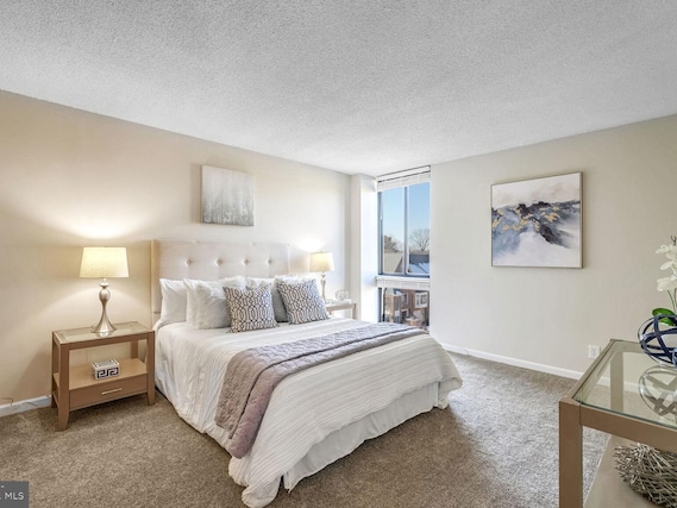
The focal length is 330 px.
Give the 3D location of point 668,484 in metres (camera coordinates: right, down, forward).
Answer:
(1.23, 0.86, 1.29)

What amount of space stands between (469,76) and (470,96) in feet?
1.02

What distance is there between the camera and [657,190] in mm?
3011

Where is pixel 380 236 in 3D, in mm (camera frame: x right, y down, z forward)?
(645, -281, 5304)

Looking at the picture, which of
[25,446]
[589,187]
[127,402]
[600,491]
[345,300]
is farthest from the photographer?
[345,300]

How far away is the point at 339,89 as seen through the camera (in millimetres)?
2429

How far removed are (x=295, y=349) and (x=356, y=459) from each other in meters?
0.74

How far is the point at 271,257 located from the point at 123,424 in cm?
213

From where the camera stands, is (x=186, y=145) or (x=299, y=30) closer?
(x=299, y=30)

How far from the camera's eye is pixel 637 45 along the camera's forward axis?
1.96m

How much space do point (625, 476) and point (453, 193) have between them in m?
3.30

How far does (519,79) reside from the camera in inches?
90.8

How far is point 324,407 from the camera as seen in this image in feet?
6.03

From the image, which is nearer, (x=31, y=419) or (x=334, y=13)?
(x=334, y=13)

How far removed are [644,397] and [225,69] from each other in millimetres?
2740

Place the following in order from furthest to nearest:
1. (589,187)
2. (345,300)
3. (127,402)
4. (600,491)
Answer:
(345,300) > (589,187) > (127,402) > (600,491)

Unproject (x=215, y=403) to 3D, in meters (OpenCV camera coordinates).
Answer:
(-0.80, 0.97, 2.14)

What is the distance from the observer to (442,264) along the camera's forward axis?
4.37m

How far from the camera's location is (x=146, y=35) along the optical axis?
1817mm

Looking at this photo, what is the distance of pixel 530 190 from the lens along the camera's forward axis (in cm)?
365

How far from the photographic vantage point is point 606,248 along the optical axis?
3249 millimetres

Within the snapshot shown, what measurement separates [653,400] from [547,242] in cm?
253

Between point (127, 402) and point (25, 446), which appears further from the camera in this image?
point (127, 402)
